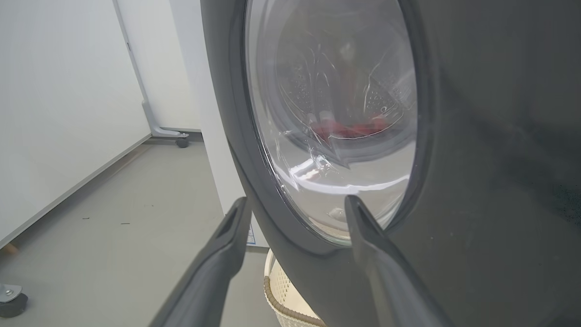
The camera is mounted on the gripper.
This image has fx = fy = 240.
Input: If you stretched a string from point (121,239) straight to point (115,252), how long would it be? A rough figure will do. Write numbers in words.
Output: Three centimetres
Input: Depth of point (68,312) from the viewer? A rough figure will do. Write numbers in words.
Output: Forty centimetres
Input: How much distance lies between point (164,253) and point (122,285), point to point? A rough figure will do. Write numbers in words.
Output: Ten centimetres
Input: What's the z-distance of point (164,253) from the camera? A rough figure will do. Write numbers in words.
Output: Fifty-four centimetres
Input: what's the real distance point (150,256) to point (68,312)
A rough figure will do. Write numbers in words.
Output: Sixteen centimetres
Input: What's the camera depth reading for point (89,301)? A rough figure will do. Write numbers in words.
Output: Forty-two centimetres
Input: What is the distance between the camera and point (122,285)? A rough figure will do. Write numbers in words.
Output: Forty-six centimetres
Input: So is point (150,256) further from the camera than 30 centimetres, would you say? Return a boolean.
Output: True
